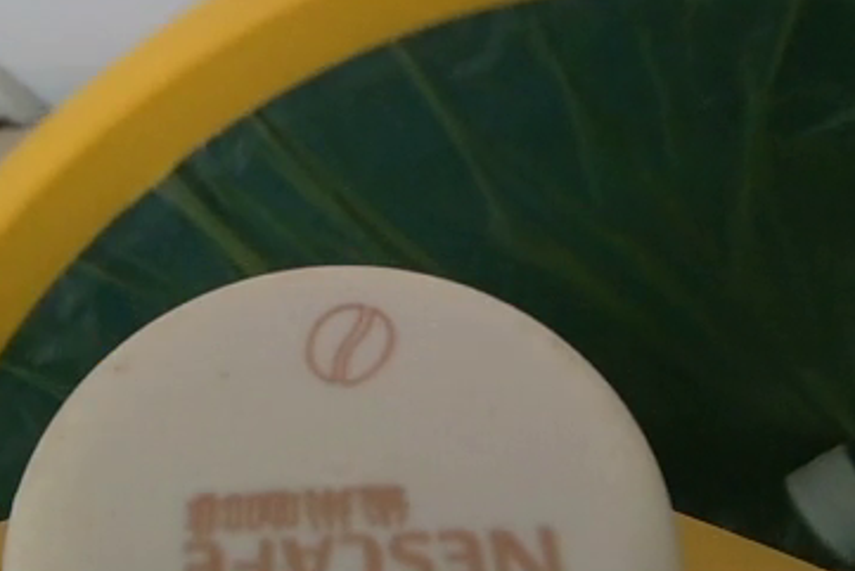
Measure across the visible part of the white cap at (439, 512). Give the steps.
Actual size ≈ 4.4 cm
Edges: (13, 512), (671, 512)
Apparent size = 671 − 13 = 658 px
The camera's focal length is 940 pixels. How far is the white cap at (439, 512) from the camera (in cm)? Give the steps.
Distance from the camera = focal length × actual size ÷ apparent size = 940 × 4.4 ÷ 658 = 6.3 cm
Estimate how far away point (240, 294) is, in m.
0.07
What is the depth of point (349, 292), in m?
0.07
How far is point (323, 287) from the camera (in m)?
0.07
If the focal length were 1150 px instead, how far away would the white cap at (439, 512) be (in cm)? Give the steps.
Distance from the camera = focal length × actual size ÷ apparent size = 1150 × 4.4 ÷ 658 = 7.7 cm
